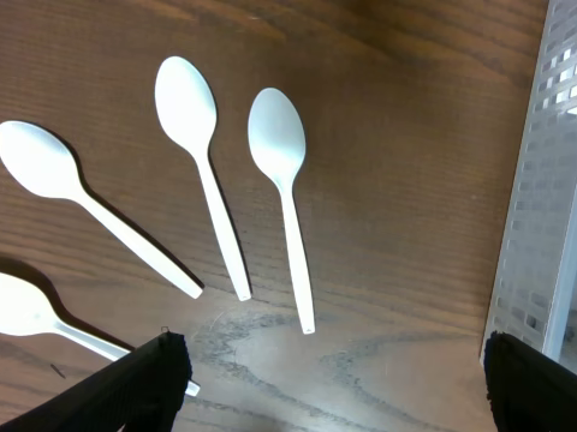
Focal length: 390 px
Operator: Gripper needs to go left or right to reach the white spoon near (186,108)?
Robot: Going by the photo, left.
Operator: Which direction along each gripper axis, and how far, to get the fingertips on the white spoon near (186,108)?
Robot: You'd move 3.8 in to the left, 0.9 in up and 7.6 in forward.
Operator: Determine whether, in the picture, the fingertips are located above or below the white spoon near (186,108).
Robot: The fingertips appear below the white spoon near (186,108) in the picture.
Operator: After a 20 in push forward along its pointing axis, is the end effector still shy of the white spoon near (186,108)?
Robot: No.
